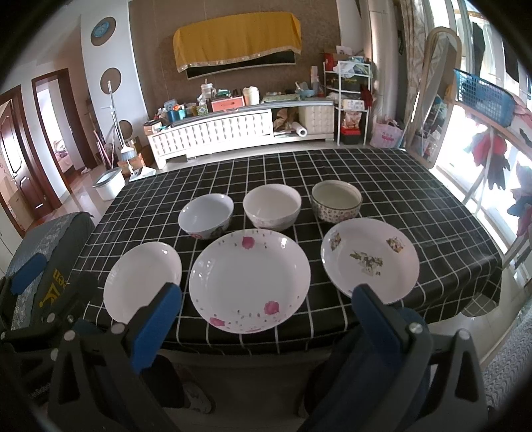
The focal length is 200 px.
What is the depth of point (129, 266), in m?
0.34
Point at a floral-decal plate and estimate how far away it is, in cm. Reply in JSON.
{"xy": [369, 263], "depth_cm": 31.8}
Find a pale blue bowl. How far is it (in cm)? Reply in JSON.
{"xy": [206, 214], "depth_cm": 42.3}
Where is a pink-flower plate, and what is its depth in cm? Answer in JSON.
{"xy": [249, 279], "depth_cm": 32.2}
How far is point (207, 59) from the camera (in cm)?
135.1
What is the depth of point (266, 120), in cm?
163.1
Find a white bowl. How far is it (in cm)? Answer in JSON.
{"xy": [272, 206], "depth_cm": 41.6}
